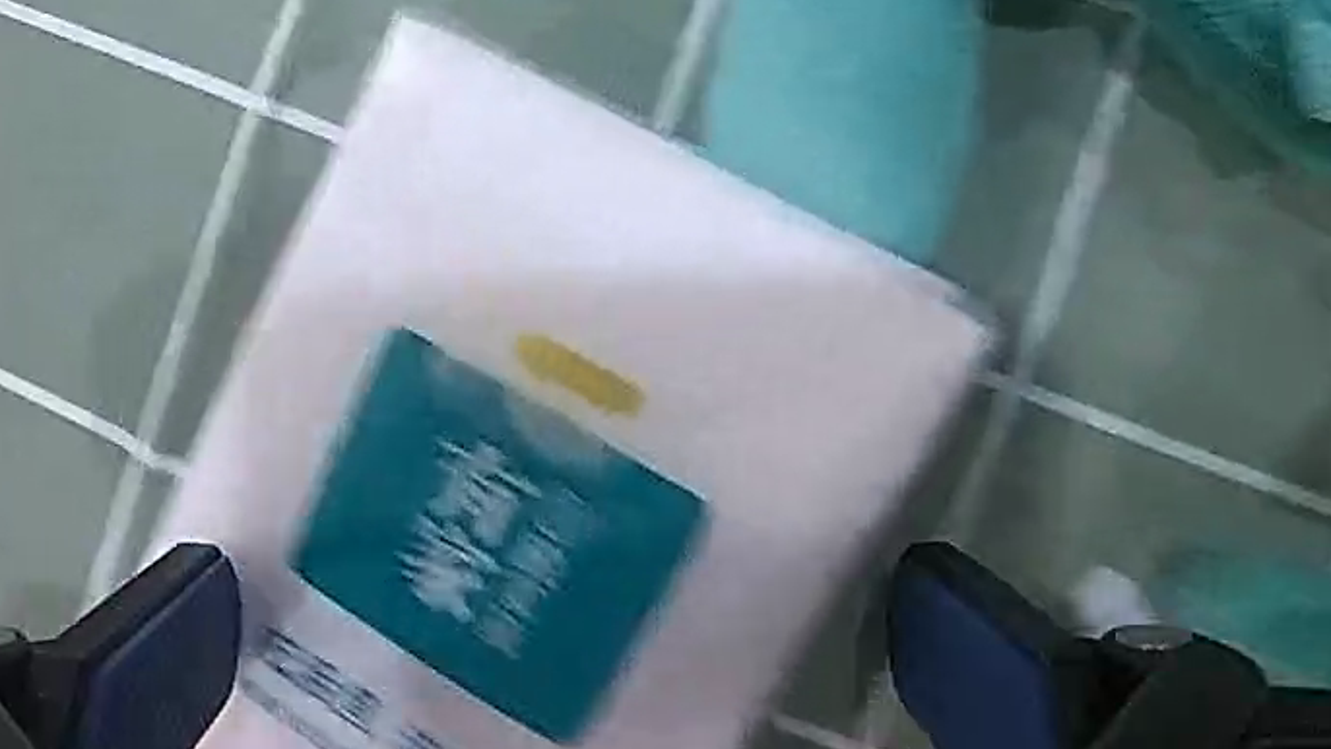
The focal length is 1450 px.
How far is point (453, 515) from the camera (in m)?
0.14
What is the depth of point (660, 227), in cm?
13.4
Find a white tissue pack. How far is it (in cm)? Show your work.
Position in the image: (557, 486)
Endpoints: (227, 379), (788, 671)
Span in the image = √((788 - 227)² + (671 - 379)²) = 632 px
Actual span ≈ 6.3 cm
Depth = focal length × actual span / span in the image = 1450 × 6.3 / 632 = 14.5 cm
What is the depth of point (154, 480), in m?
0.17
